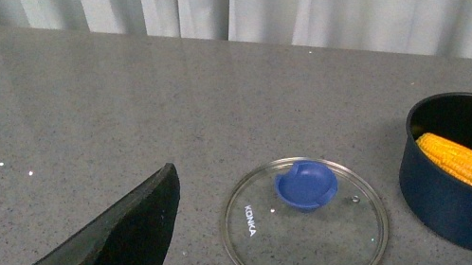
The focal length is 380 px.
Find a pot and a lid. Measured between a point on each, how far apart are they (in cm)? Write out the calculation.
Pot: at (454, 203), depth ≈ 34.3 cm
Lid: at (304, 226), depth ≈ 38.1 cm
Difference in the image plane ≈ 13.9 cm
Depth difference = 38.1 - 34.3 = 3.8 cm
Distance = sqrt(difference in the image plane^2 + depth difference^2) = sqrt(13.9^2 + 3.8^2) = 14.4 cm
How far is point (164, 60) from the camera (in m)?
0.702
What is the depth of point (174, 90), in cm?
61.1
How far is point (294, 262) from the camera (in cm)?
34.6
